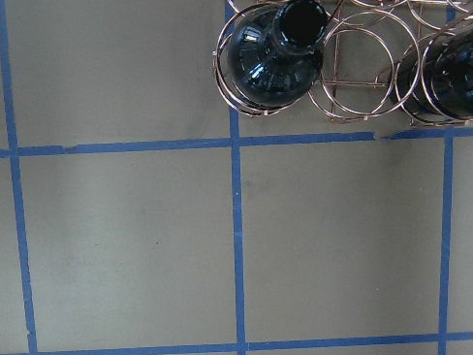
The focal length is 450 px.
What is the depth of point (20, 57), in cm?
47.7
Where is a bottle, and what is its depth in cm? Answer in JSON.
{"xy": [287, 72], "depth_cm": 30.5}
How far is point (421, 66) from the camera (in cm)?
38.3
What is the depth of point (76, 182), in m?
0.497
